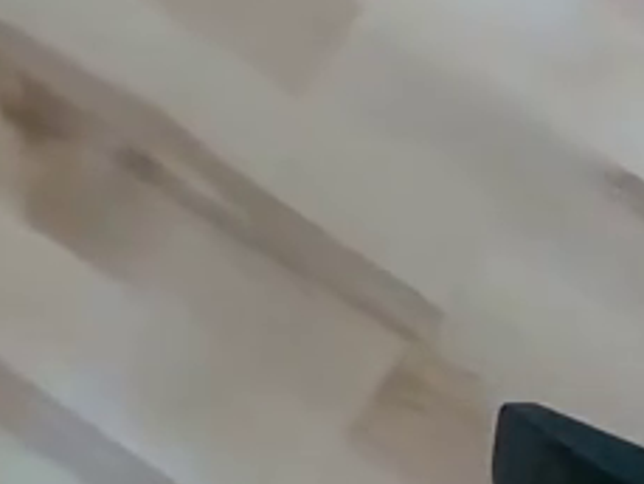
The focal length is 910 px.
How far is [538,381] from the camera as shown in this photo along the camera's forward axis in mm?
324

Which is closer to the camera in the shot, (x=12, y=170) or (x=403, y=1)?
(x=12, y=170)

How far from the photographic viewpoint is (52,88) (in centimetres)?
32.0

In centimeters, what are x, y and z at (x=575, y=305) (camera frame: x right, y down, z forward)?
(8.3, 2.2, 32.9)

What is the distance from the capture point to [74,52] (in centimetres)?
32.2

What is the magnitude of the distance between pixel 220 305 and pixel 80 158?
72 mm

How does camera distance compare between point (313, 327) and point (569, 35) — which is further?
point (569, 35)

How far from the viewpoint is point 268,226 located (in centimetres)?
32.2

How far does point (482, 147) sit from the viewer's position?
332 mm

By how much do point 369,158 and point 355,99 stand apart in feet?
0.070

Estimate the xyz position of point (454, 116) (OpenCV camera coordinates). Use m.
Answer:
(0.044, -0.043, 0.332)

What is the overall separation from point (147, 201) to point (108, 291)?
34mm

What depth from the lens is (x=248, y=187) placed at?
0.323m

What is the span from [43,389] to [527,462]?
0.235m

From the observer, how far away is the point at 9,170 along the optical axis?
1.033 ft

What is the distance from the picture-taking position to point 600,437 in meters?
0.102

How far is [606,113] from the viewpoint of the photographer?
0.338m

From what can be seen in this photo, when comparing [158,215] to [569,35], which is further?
[569,35]

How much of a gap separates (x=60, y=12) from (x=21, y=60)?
0.88 inches

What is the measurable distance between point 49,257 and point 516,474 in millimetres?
236

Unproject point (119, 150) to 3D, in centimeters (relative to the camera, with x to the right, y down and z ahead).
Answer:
(-7.2, -3.2, 31.9)
